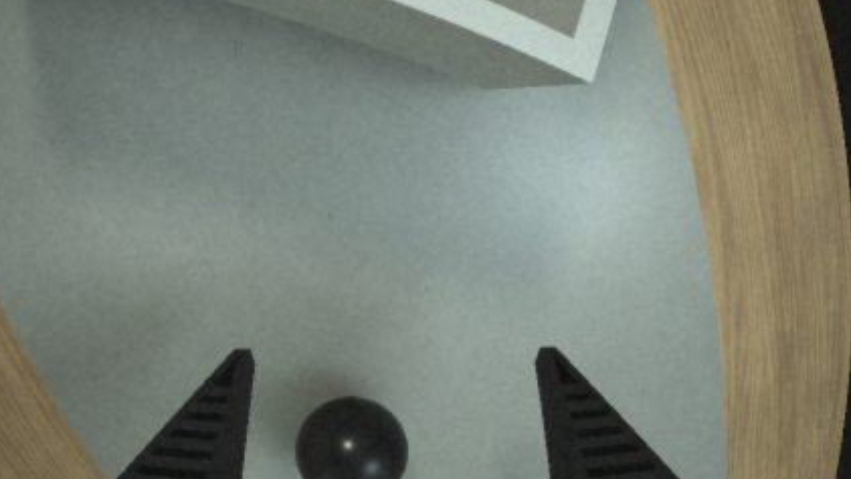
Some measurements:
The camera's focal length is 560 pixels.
Quick one: lateral offset from the jaws to the ball at 350,451 (centimeters)? Left by 1.3 centimetres.
Is the point at 742,100 beyond where the jaws end up after a 4 centimetres advance along their pointing direction? (Y/N) Y.
How far ahead along the tool axis is the point at 664,425 from the TCP (centimeters)? 2.7 centimetres.
Does the point at 664,425 lie on the left-hand or right-hand side of the gripper? Right.
sideways move needed to align with the point at 742,100 (centimeters)? Right by 15.2 centimetres.
